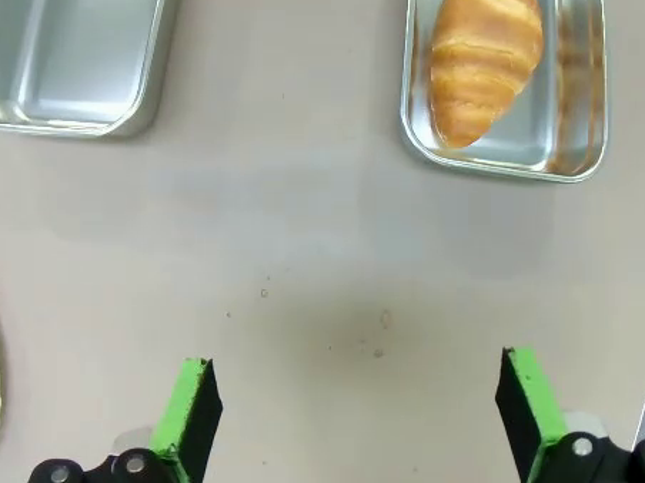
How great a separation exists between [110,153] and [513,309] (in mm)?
284

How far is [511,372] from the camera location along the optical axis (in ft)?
0.407

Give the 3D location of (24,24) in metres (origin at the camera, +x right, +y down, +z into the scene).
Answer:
(-0.207, -0.148, 0.293)

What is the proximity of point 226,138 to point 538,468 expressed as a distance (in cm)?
26.5

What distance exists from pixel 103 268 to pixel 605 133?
0.322m

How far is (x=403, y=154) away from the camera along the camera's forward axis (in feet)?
1.045

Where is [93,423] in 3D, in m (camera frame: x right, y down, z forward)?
(-0.159, 0.127, 0.318)

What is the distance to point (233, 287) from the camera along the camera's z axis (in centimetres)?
31.8

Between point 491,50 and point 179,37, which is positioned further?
point 179,37

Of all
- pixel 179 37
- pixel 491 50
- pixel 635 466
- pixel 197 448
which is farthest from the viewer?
pixel 179 37

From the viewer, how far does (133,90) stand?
1.012ft

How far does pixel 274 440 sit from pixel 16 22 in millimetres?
334

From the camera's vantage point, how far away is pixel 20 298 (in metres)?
0.312

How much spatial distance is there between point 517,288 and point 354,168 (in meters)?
0.134

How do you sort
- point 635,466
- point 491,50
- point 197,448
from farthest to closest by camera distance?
point 491,50, point 197,448, point 635,466

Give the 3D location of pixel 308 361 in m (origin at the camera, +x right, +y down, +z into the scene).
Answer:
(-0.009, 0.076, 0.322)

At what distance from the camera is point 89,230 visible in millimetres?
312

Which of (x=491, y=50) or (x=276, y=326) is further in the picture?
(x=276, y=326)

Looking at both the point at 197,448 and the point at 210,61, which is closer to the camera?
the point at 197,448

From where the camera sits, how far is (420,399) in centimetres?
32.6

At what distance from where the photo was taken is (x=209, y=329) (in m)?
0.318

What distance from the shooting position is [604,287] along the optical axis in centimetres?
32.9

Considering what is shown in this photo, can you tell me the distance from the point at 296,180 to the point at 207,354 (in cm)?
12.4
